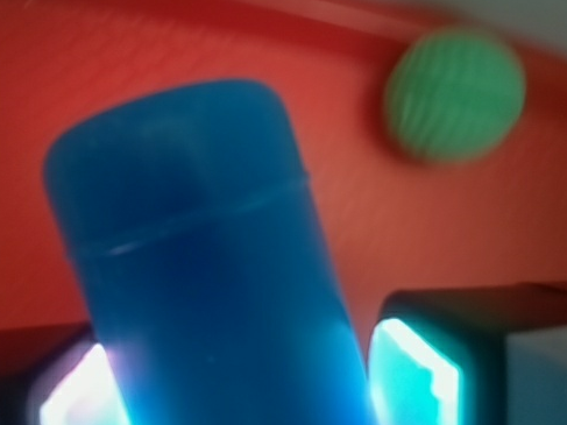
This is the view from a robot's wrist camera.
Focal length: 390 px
Q: How far is it from the point at (x=368, y=86) over to the point at (x=34, y=271)? Report lengths in centimeters. Tell me briefly.
A: Roughly 13.5 centimeters in a straight line.
Q: Tell me how far into the scene the point at (x=355, y=83) sits, measured from the camera. Report lengths in centimeters. Tell me briefly.
A: Looks like 13.9 centimeters.
Q: What's the depth of the point at (x=196, y=68) in this frame? Report lengths in centimeters. Tell me briefly.
A: Maybe 13.3 centimeters.
Q: How far is the point at (x=90, y=8) located from the point at (x=196, y=68)? Report lengths in centimeters. Tell me briefly.
A: It comes to 4.3 centimeters.
Q: I'd like the distance from the camera to the point at (x=20, y=97). Report lengths in centimeters. Tell me briefly.
A: I'd estimate 12.3 centimeters.
